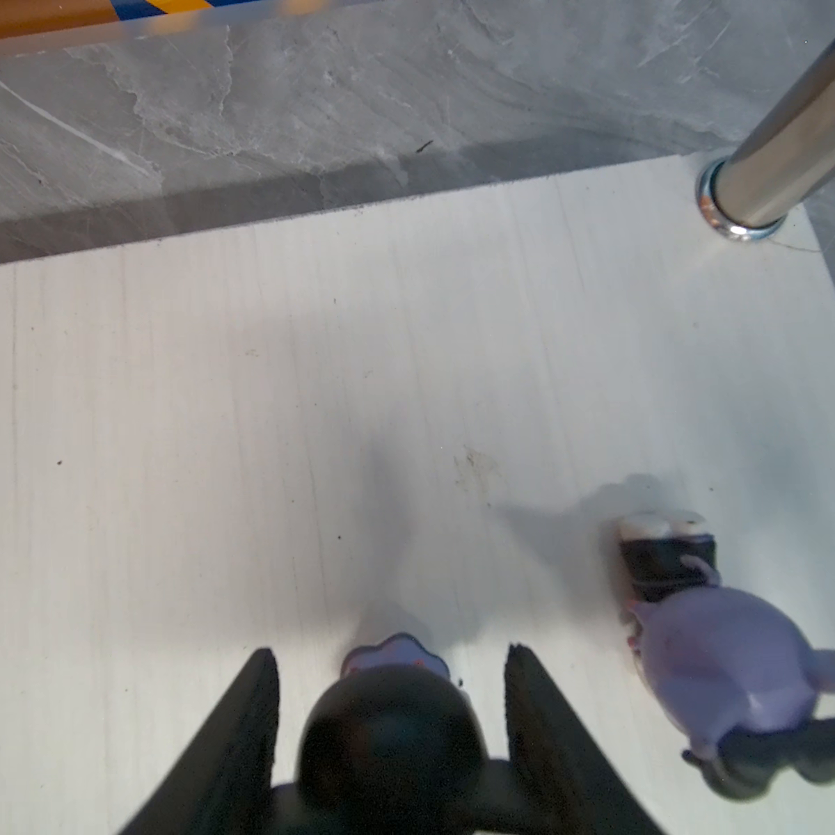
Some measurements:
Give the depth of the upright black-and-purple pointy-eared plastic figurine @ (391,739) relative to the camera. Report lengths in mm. about 77 mm
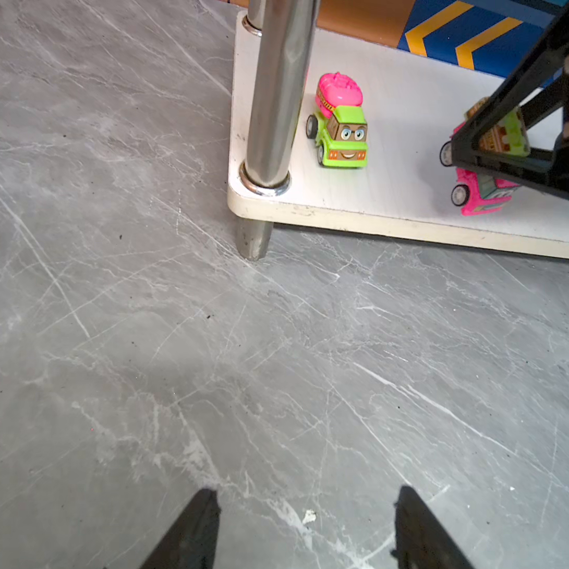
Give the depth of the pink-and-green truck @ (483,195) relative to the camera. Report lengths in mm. about 196 mm
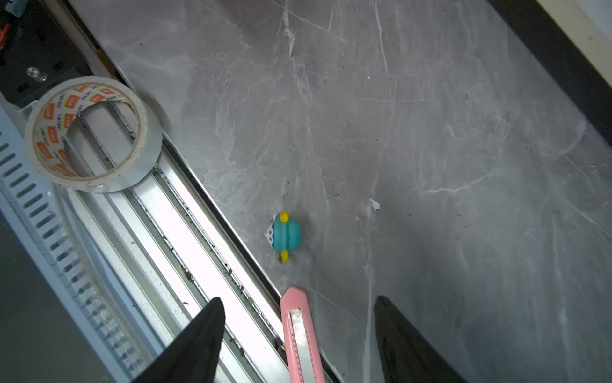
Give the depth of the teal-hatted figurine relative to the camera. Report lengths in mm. about 162 mm
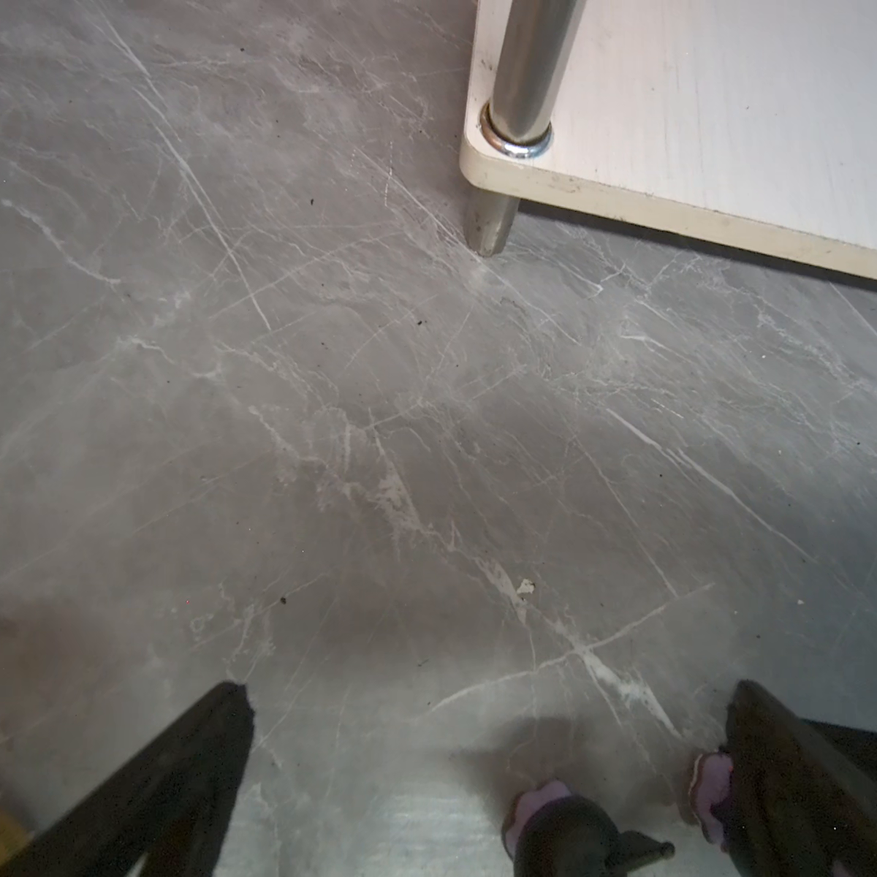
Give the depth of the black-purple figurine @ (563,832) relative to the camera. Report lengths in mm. about 153 mm
